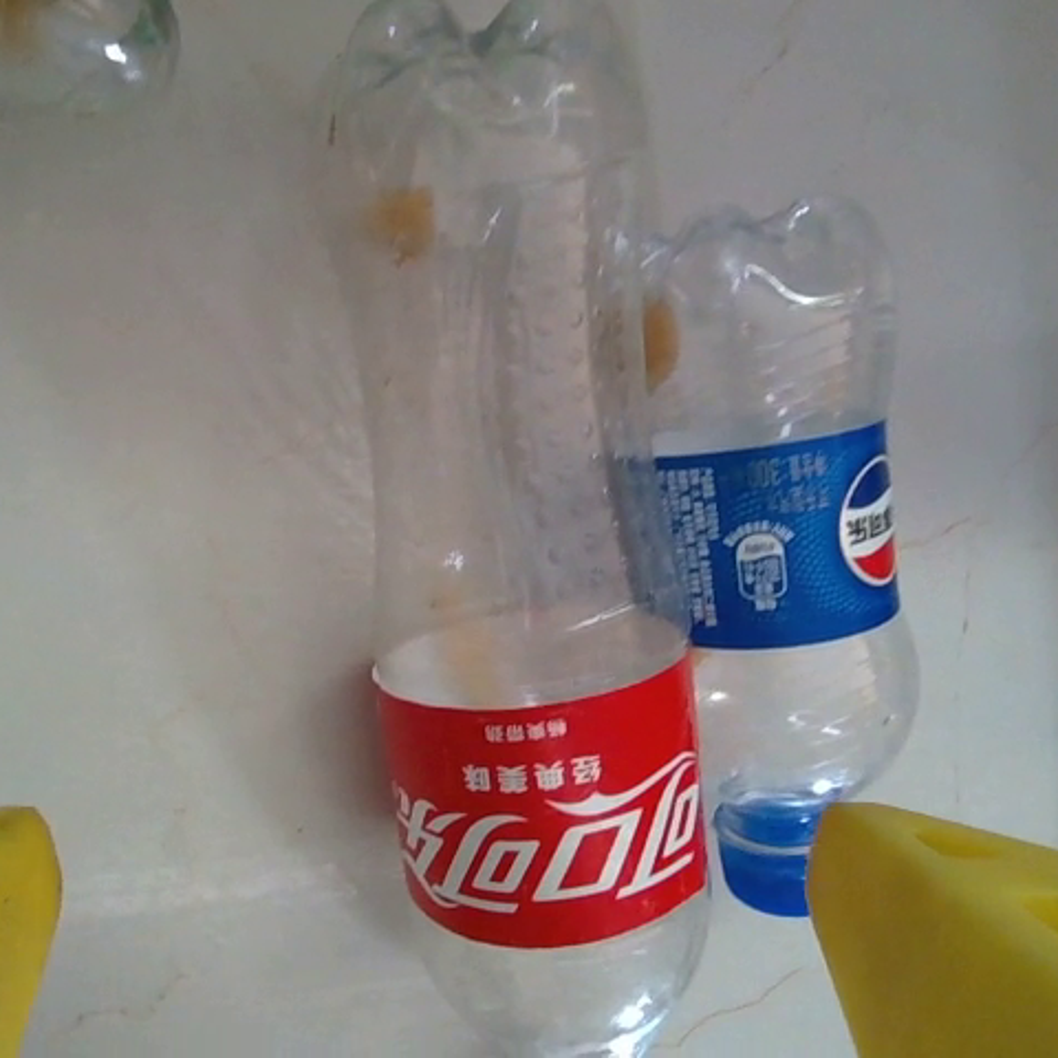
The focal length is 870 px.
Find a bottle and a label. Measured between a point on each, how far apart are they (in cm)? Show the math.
Bottle: at (772, 351), depth ~ 17.0 cm
Label: at (552, 832), depth ~ 14.9 cm
Difference across the image ~ 9.9 cm
Depth difference = 17.0 - 14.9 = 2.1 cm
Total distance = sqrt(difference across the image**2 + depth difference**2) = sqrt(9.9**2 + 2.1**2) = 10.1 cm
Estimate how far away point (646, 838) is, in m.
0.153
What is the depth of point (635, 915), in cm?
15.4
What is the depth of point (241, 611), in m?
0.178
